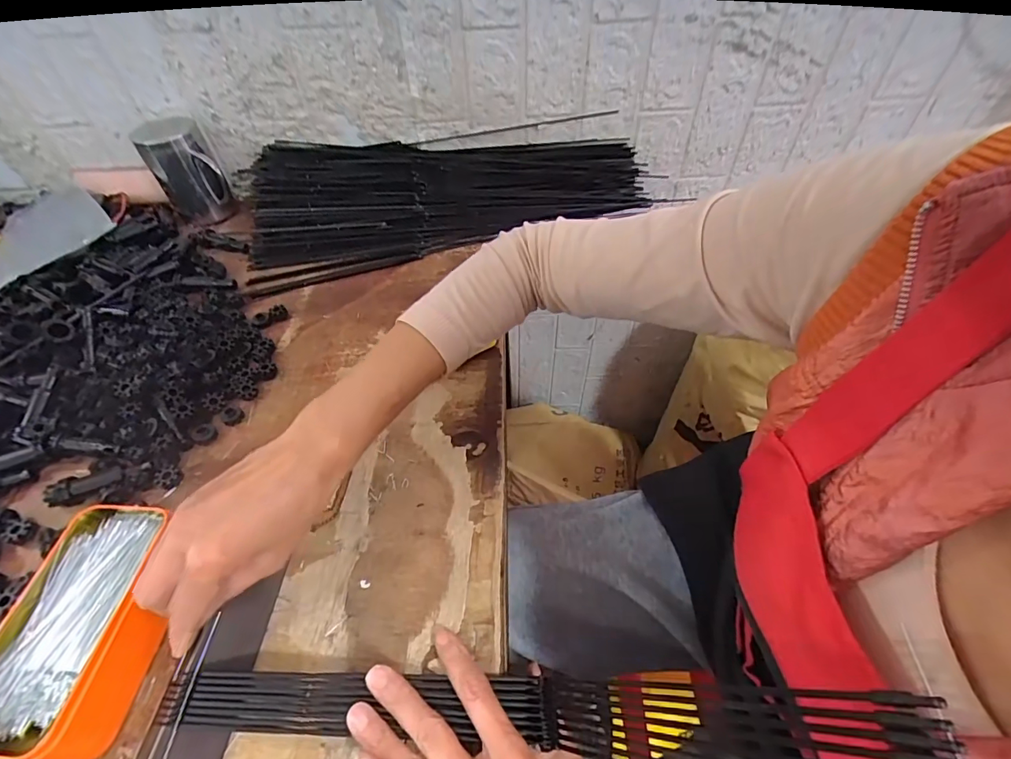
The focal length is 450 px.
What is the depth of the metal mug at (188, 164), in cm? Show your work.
Opposite edges: (156, 119), (219, 222)
Actual size ≈ 16.8 cm
Size in the image = √((219 − 156)² + (222 − 119)²) = 121 px
Distance = focal length × actual size ÷ size in the image = 450 × 16.8 ÷ 121 = 62.5 cm
